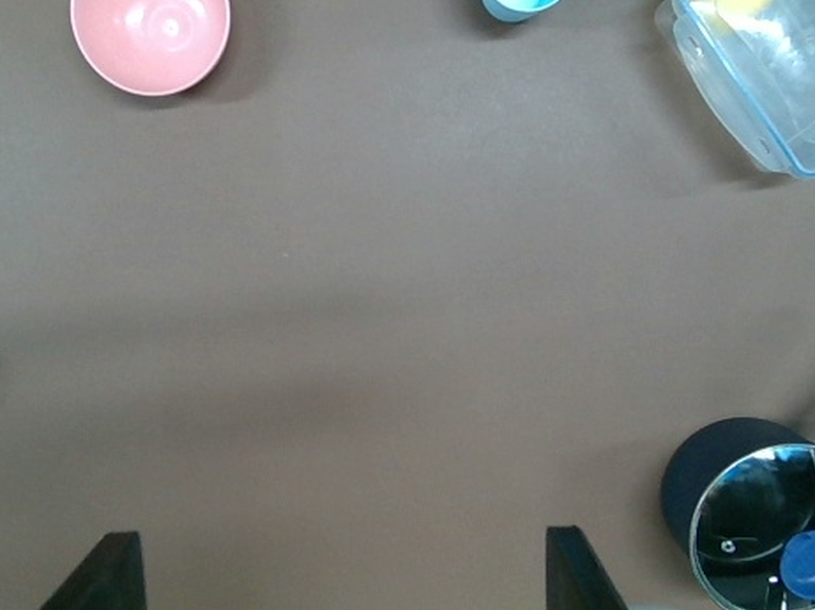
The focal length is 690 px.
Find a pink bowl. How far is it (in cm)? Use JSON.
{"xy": [151, 11], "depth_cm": 60.2}
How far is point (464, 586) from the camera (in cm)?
69.7
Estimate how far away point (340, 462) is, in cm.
67.9
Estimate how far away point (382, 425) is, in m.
0.672
